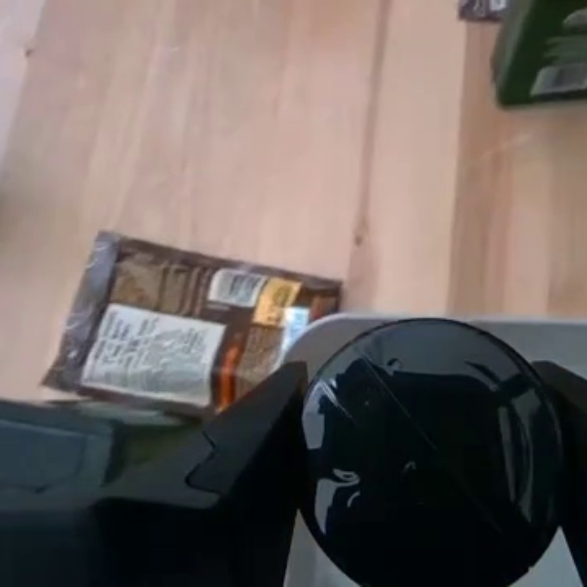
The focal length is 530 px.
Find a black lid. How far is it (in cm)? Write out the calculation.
Pixel: (432, 434)
Edge pixels: (309, 451), (562, 454)
Apparent span = √((562 - 309)² + (454 - 451)²) = 253 px
Real span ≈ 3.8 cm
Distance from the camera = focal length × real span / apparent span = 530 × 3.8 / 253 = 8.0 cm
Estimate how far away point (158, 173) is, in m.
0.267
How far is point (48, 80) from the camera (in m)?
0.280
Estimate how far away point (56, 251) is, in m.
0.261
